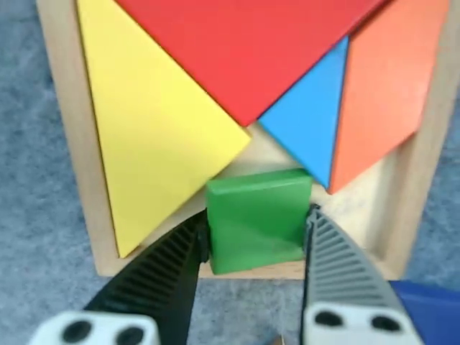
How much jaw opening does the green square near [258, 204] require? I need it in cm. 3.4 centimeters.
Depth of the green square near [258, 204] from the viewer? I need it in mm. 106 millimeters.
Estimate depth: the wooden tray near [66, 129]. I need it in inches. 4.0 inches.
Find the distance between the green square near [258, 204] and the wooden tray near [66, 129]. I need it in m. 0.065 meters.
